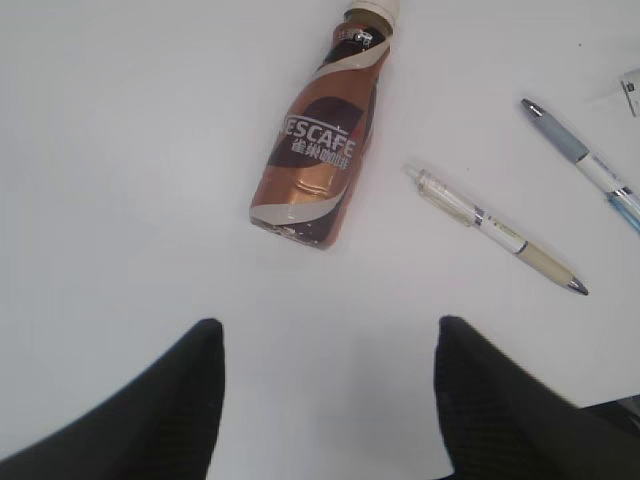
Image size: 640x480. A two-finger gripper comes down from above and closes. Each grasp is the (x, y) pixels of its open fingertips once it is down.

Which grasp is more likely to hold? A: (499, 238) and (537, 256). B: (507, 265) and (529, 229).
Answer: B

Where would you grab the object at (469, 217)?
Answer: [[485, 254], [514, 214]]

